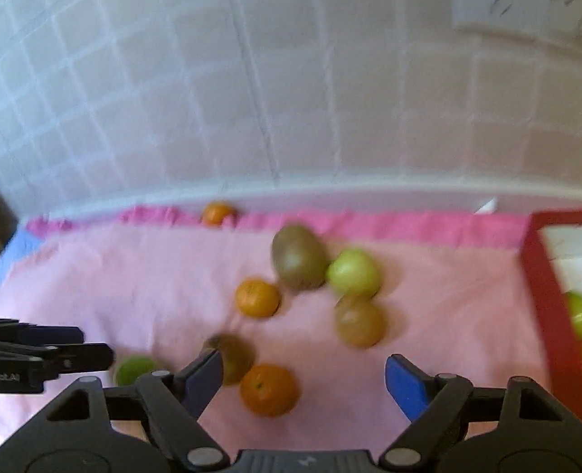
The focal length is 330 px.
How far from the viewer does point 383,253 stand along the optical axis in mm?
328

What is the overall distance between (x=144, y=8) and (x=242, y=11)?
0.109m

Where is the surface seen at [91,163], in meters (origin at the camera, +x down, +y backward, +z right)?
(-0.117, -0.438, -0.296)

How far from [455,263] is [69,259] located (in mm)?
472

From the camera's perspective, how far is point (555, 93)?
26.3cm

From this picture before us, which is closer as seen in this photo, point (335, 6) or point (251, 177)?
point (335, 6)

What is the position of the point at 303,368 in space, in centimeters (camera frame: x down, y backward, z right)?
(10.7, -26.3, 1.0)

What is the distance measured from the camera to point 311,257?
30.1 centimetres

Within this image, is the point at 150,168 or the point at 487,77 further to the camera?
the point at 150,168

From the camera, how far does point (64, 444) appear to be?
0.048m

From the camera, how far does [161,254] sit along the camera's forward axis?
38.5 cm

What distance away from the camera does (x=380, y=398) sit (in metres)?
0.232

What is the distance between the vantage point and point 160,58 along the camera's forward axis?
32.1cm

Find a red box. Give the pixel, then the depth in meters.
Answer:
[544,300], 0.223 meters

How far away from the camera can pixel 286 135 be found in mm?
378

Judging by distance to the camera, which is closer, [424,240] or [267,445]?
[267,445]

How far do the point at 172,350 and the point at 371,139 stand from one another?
0.989ft

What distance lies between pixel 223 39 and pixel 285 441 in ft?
1.212

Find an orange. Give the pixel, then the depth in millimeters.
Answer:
[269,389], 230 millimeters

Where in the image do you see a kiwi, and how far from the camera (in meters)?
[232, 357], 0.253 meters
